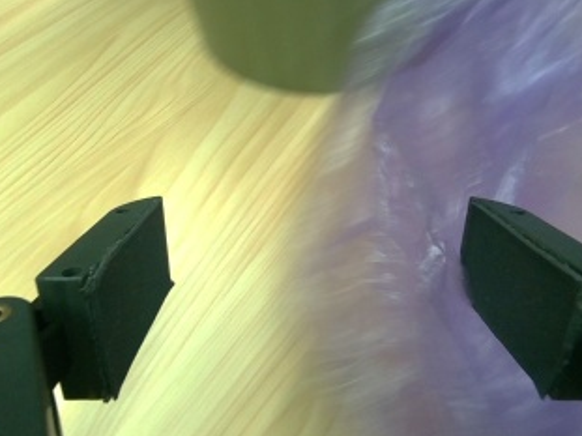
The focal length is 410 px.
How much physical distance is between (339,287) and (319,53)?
0.383ft

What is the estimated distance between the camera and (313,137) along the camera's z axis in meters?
0.207

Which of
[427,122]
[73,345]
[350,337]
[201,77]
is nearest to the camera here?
[73,345]

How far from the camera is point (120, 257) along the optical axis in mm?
73

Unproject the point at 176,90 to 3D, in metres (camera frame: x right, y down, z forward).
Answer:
(-0.067, -0.074, 0.235)

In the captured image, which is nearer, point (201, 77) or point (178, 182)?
point (178, 182)

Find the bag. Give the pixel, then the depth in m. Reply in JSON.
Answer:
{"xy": [483, 113], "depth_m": 0.209}

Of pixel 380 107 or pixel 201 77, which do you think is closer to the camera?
pixel 380 107

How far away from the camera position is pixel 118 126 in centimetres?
22.1

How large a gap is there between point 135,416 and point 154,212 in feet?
0.301

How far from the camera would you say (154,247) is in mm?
87

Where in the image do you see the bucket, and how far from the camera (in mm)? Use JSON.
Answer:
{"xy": [279, 40], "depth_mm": 197}

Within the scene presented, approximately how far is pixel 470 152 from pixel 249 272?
0.119 metres

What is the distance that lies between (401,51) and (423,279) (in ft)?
0.482

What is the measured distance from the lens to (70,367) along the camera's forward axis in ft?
0.215

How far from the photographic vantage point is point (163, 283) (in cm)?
9.3

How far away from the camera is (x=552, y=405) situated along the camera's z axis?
0.134m

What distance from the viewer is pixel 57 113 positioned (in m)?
0.230

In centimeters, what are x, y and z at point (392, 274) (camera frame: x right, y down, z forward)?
(4.0, 2.3, 16.4)
